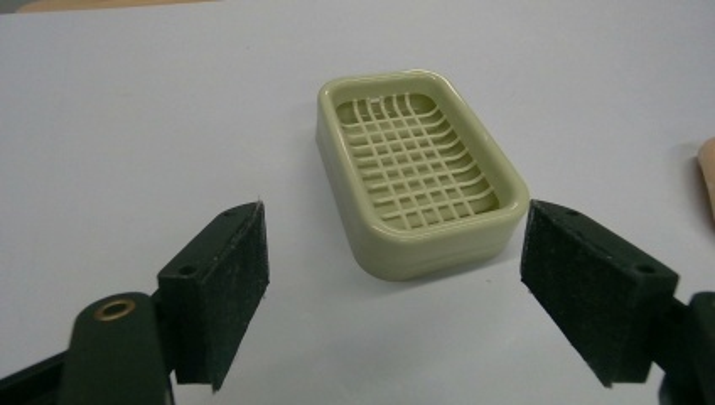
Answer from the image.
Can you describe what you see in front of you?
A pale green, rounded rectangular dish with a grid inside sits on a plain white surface. My dark gripper fingers reach in from the lower left and right. Part of a tan or peach-coloured object shows at the right edge.
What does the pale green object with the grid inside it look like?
A soap dish
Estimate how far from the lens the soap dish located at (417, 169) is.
205 mm.
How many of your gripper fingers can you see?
I can see two gripper fingers.
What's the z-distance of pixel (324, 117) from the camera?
202 mm.
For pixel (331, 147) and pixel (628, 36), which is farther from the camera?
Pixel (628, 36).
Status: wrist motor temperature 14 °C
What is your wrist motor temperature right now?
14 °C
